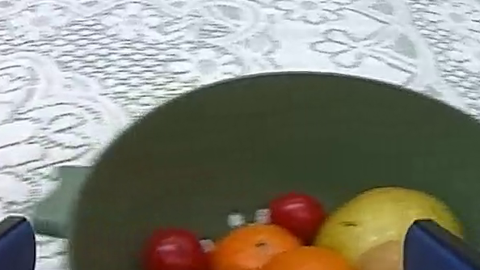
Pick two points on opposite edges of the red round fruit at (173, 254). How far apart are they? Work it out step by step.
Actual span: about 2.7 cm
Endpoints: (141, 260), (204, 249)
Span in the image = sqrt((204 - 141)^2 + (260 - 249)^2) = 64 px
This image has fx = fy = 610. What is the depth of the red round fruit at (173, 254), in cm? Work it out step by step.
Distance from the camera = focal length * actual span / span in the image = 610 * 2.7 / 64 = 25.7 cm
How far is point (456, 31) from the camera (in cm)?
49.9
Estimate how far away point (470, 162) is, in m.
0.258
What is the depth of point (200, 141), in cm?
27.0
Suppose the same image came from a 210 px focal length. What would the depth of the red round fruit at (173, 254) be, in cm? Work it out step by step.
Distance from the camera = focal length * actual span / span in the image = 210 * 2.7 / 64 = 8.9 cm
